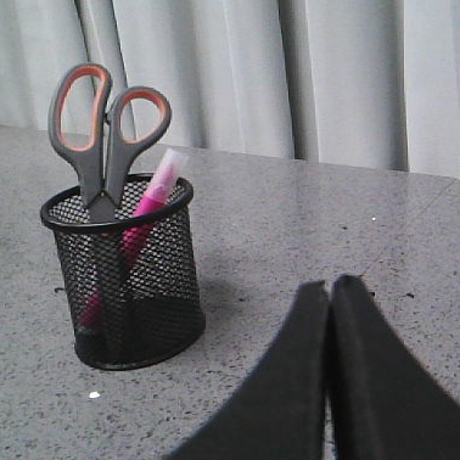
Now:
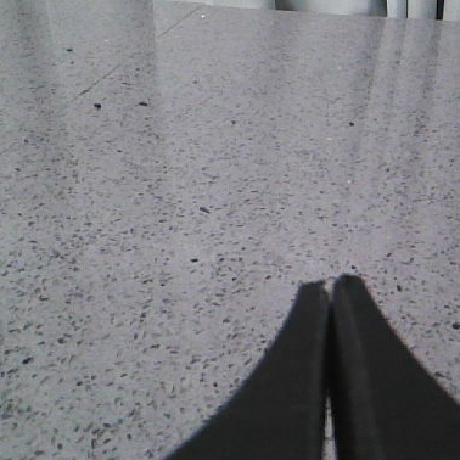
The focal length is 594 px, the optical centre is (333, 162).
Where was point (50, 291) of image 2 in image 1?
out of view
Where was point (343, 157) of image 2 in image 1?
out of view
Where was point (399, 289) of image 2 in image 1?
out of view
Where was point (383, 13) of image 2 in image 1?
out of view
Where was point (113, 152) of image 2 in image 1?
hidden
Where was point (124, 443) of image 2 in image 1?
out of view
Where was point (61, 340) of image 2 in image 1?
out of view
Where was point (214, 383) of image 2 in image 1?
out of view
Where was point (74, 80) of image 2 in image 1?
[351, 262]
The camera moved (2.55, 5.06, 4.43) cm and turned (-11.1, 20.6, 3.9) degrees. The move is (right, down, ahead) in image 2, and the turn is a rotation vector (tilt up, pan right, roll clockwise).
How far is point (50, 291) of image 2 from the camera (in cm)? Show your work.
Same point in image 1: out of view, so can't triangulate
Depth ≈ 22.9 cm
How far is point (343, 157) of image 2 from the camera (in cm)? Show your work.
Same point in image 1: out of view, so can't triangulate
Depth ≈ 33.0 cm
